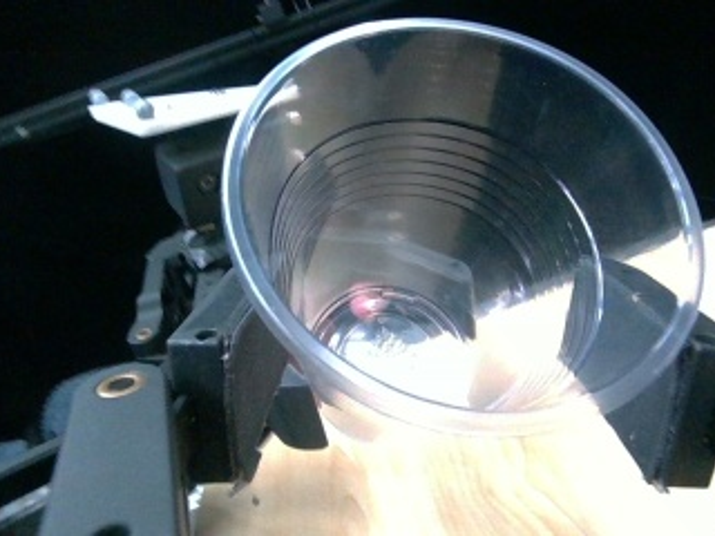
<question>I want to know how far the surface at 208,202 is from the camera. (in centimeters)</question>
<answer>20.7 cm</answer>
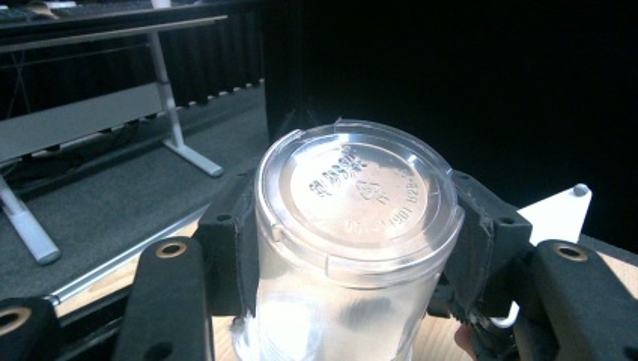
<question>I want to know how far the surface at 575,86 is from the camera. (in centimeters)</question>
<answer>71.2 cm</answer>
